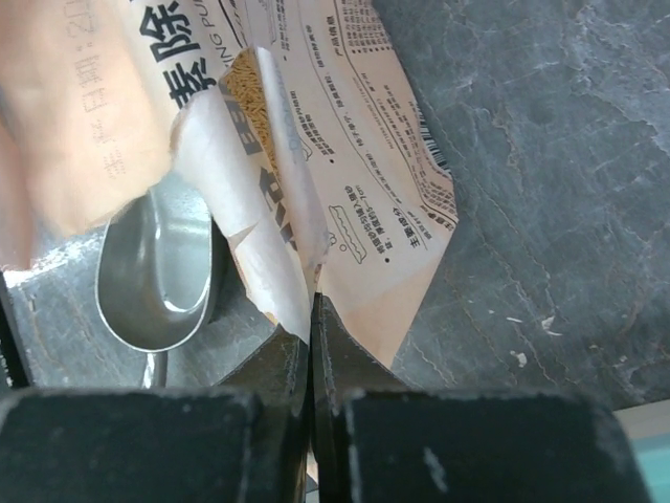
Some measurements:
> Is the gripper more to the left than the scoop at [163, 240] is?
No
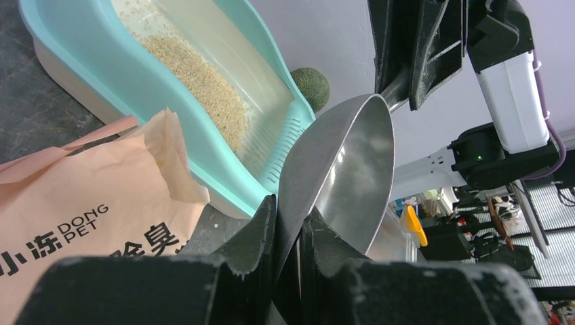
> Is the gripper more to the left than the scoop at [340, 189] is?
Yes
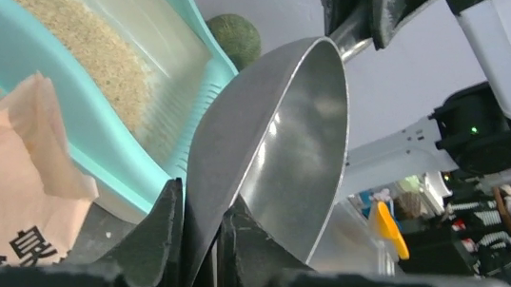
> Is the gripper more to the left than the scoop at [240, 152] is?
Yes
